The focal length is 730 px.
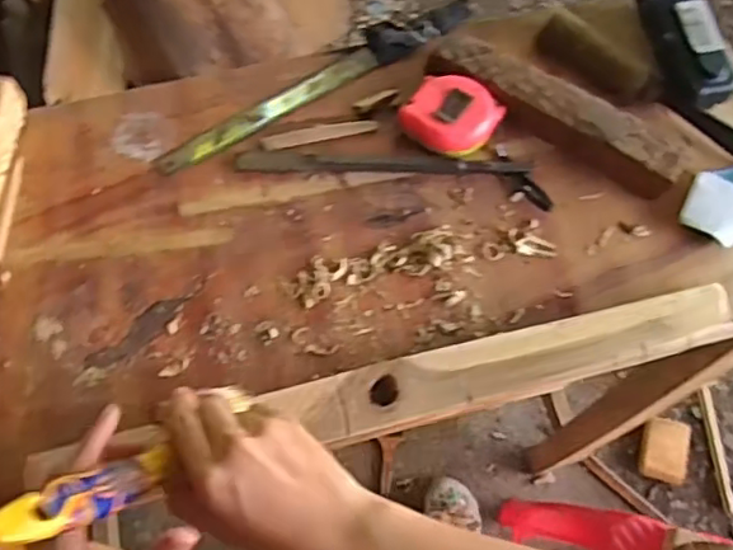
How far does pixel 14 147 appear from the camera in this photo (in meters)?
0.584

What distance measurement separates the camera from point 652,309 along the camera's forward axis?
1.742 ft

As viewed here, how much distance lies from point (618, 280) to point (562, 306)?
0.053 m

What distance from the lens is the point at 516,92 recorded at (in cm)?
59.9

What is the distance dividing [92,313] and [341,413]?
0.201 metres

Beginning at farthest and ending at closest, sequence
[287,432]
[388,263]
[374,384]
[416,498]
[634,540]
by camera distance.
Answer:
[416,498] → [634,540] → [388,263] → [374,384] → [287,432]

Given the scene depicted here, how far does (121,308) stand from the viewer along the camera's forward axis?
54.4 centimetres

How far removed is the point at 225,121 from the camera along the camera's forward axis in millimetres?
619

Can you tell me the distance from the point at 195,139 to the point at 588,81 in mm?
336

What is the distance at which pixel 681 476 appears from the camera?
1364 mm

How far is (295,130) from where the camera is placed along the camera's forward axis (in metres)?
0.602

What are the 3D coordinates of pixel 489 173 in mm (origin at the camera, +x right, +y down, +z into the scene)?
(101, -83, 600)

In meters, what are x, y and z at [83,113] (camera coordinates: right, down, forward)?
(-0.236, -0.134, 0.612)

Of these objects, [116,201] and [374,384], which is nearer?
[374,384]

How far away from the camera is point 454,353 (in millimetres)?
508

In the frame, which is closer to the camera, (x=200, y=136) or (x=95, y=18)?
(x=200, y=136)

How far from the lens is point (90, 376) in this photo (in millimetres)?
521

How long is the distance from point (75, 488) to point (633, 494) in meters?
1.253

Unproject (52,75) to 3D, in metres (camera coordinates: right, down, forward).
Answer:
(-0.560, -0.356, 1.311)

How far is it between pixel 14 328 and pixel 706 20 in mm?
587

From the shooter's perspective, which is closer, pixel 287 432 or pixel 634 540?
pixel 287 432

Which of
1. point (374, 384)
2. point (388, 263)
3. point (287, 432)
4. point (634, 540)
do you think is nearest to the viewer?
point (287, 432)

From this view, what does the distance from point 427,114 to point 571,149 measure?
12.7 centimetres
